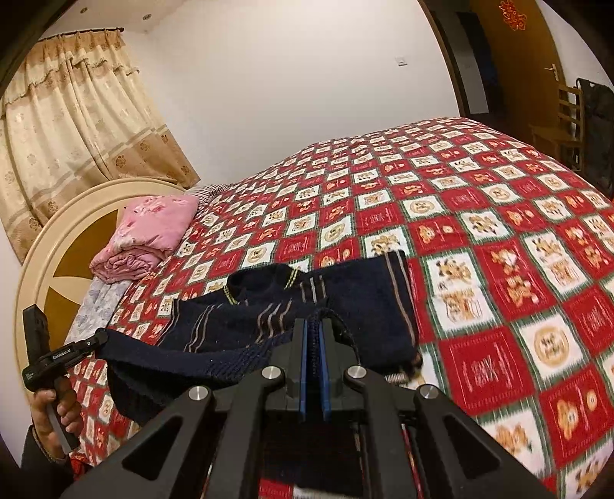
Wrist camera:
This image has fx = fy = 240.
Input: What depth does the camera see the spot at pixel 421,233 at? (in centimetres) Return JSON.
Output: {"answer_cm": 37.0}
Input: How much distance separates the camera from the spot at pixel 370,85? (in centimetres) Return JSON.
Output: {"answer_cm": 150.6}
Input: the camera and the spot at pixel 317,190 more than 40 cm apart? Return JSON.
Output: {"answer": true}
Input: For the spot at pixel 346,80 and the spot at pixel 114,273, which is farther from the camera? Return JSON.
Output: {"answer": "spot at pixel 346,80"}
